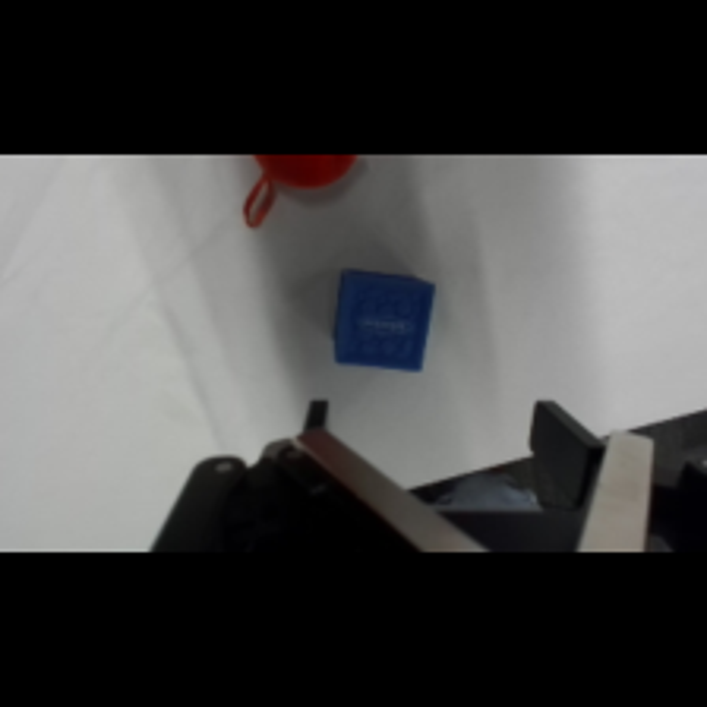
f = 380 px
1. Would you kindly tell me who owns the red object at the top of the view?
The photo can't tell me that
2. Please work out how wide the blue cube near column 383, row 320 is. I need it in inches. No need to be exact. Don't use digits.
Two inches.
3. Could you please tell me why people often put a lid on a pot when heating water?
A lid keeps the heat in, so the water boils faster.
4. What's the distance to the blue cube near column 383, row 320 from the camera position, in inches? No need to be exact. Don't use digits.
Nine inches.
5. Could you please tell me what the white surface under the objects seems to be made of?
Fabric, like a cloth
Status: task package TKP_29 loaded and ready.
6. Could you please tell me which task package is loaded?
TKP_29
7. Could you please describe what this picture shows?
A blue cube sits on a white surface near a partly visible red object with a loop, with dark gripper parts along the bottom edge.
